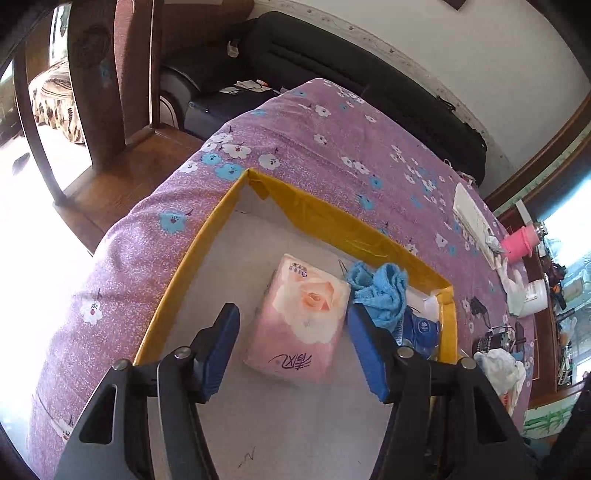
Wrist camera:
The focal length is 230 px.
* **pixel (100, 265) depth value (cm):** 11.4
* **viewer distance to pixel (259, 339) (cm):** 11.9
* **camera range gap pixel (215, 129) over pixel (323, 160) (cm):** 60.5
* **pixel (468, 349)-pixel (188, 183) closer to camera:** pixel (188, 183)
